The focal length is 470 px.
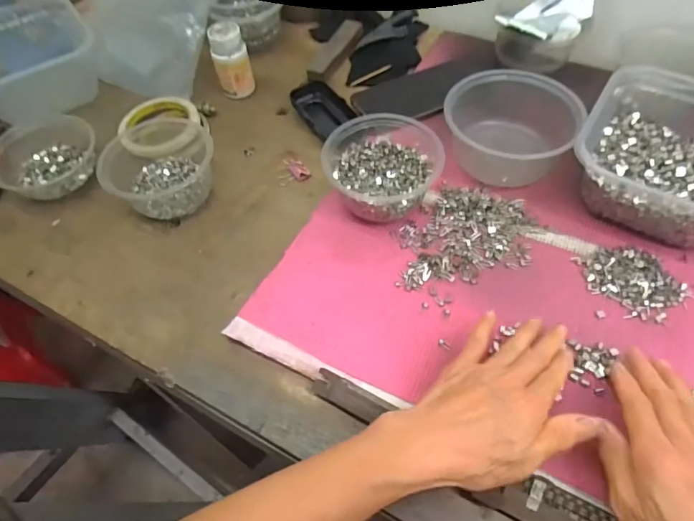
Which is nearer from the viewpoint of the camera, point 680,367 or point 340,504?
point 340,504

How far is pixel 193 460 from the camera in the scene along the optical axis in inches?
34.78

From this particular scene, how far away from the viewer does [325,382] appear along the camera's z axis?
0.385 m

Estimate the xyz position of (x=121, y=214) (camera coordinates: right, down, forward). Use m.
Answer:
(-0.248, -0.050, 0.514)

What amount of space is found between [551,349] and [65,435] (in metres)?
0.895

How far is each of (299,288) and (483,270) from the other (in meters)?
0.175

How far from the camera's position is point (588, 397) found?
37.3 cm

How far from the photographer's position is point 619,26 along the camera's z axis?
0.599m

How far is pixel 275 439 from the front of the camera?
37.8 cm

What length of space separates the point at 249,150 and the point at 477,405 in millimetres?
399

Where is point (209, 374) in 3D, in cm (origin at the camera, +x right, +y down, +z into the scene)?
(-12.0, 10.0, 41.0)

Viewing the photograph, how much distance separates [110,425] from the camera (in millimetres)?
945

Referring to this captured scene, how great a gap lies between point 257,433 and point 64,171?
37.7 cm

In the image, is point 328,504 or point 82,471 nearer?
point 328,504

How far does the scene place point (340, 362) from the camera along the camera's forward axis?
0.400 m

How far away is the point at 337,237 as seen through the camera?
47.0 centimetres

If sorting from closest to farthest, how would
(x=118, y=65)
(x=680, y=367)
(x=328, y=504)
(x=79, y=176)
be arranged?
(x=328, y=504)
(x=680, y=367)
(x=79, y=176)
(x=118, y=65)

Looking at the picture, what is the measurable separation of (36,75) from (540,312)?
0.661 metres

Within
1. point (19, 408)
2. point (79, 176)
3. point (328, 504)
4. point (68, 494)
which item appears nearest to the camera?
point (328, 504)

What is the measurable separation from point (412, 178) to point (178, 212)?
0.249 metres

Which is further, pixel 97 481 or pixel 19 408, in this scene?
pixel 97 481

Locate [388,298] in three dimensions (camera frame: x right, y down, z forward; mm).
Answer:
(39, 35, 432)

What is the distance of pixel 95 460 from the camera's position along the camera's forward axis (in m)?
1.021
